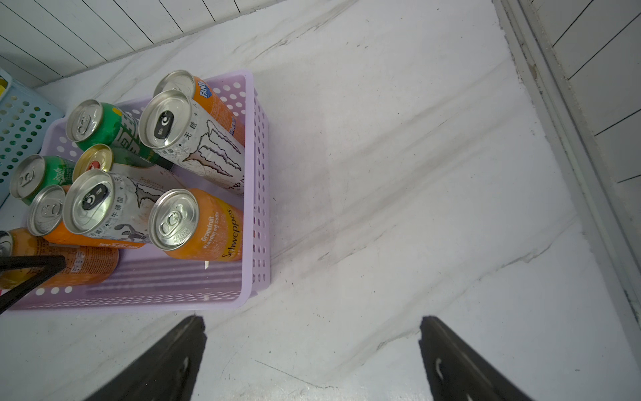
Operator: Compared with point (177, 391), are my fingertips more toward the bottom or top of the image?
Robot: top
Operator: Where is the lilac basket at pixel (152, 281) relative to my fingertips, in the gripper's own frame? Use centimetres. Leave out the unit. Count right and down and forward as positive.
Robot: -23, +15, +18
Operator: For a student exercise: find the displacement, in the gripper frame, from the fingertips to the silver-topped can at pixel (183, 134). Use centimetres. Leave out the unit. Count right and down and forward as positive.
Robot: -11, -5, +13
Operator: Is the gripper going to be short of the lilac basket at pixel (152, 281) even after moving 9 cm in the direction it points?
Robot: yep
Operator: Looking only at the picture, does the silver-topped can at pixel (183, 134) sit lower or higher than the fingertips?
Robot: higher
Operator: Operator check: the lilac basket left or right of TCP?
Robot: left
